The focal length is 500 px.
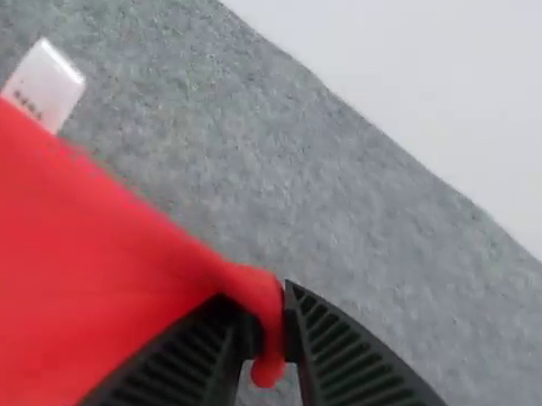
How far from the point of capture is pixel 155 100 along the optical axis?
0.981 ft

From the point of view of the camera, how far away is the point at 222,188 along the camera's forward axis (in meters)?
0.304

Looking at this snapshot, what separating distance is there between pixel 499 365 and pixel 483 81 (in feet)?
0.747

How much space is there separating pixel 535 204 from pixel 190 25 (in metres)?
0.359

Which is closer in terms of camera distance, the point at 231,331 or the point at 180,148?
the point at 231,331

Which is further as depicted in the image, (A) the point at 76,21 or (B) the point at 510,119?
(B) the point at 510,119

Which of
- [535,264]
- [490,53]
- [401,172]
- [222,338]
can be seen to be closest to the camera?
[222,338]

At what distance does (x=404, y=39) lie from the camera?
0.382 meters

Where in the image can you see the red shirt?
(70, 259)

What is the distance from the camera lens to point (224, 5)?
0.362 meters

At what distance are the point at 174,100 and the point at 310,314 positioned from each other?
0.223 metres

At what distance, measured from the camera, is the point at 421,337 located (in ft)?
1.181

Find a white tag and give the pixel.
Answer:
[42, 84]

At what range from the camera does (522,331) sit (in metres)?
0.436

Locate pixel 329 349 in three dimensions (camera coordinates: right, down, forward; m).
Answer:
(0.012, 0.029, 0.100)

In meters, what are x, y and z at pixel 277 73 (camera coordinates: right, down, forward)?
(0.005, -0.095, 0.369)

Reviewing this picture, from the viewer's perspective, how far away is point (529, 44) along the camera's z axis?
355mm

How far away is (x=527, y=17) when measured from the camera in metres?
0.339

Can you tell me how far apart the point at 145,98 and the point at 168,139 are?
0.027 meters
